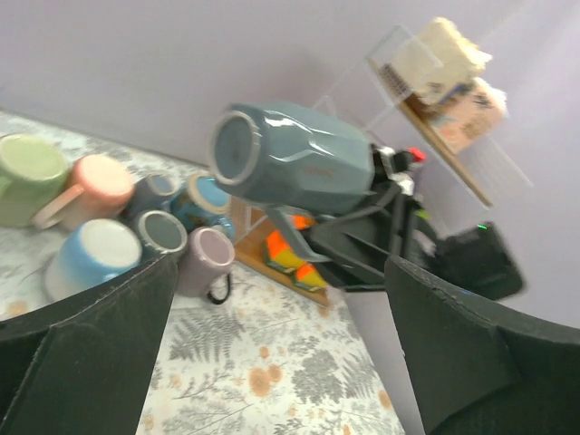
distance left right from fingers to the green mug at pixel [33, 167]? Reply in plain English.

Close to 294mm to the left.

From the wrist camera view, is the purple mug at pixel [208, 258] on the gripper's left side?

yes

Which lies nearer to the arm's fingertips, the light blue mug at pixel [101, 249] or the pink mug at pixel [100, 189]? Reply in plain English.

The light blue mug.

How far in the gripper's pointing direction does the purple mug at pixel [208, 258] lie beyond the fingertips? Reply in plain English.

217mm more.

